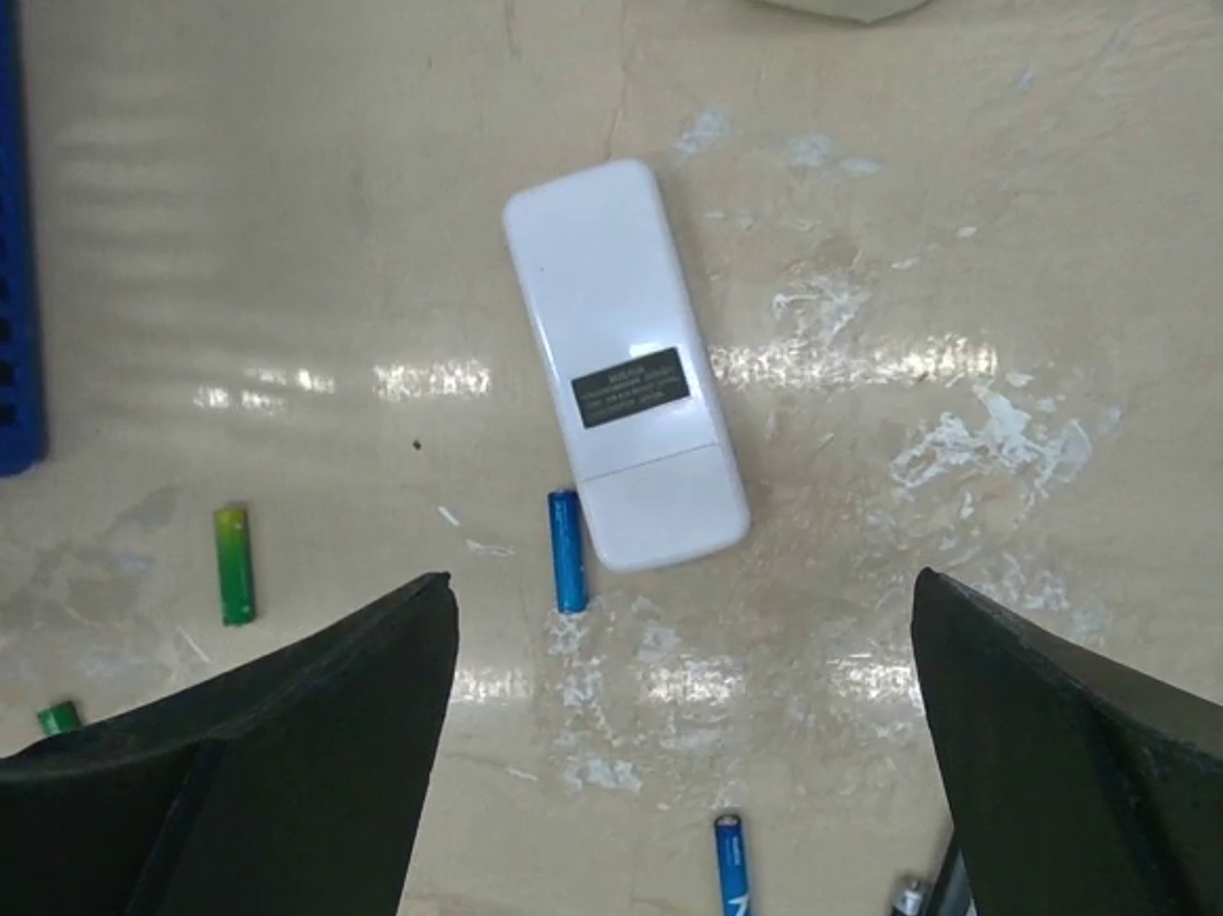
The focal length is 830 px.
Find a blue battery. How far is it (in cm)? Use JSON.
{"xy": [731, 855], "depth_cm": 29.3}
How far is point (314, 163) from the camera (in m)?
0.294
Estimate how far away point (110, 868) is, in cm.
6.1
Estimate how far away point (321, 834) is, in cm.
9.4
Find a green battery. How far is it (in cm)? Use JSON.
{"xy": [232, 519], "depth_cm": 30.0}
